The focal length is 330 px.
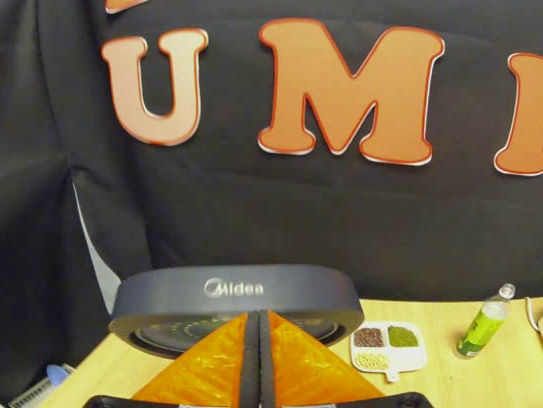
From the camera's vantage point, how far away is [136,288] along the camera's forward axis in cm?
18.6

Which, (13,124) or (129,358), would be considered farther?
(13,124)

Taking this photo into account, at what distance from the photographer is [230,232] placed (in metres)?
0.809

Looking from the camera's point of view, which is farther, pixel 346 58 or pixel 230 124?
pixel 230 124

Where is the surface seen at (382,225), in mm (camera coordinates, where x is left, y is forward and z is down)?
(-238, 652, 55)

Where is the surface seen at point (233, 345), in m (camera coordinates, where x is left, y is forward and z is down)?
(0.016, 0.127, 0.071)

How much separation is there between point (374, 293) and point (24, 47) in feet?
4.102

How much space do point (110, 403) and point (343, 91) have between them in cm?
61.9

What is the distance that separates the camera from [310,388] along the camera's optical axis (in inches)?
3.72

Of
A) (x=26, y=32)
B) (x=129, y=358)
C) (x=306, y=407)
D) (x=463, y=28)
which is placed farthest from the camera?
(x=26, y=32)

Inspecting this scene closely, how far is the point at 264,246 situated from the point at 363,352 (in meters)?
0.379

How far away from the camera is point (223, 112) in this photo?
2.214 feet

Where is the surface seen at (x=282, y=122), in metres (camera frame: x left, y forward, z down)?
(-0.025, 0.637, -0.190)

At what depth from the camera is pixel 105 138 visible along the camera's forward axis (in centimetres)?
87.4

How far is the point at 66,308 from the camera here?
3.031 feet

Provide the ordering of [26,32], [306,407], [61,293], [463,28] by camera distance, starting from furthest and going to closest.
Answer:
[61,293] > [26,32] > [463,28] > [306,407]

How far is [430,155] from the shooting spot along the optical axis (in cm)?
55.9

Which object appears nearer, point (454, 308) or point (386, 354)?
point (386, 354)

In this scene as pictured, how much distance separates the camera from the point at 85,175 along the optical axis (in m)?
0.939

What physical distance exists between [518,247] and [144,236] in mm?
1135

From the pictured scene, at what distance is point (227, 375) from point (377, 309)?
670 mm

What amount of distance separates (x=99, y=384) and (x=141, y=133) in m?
0.689

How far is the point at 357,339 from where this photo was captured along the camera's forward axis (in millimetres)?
584
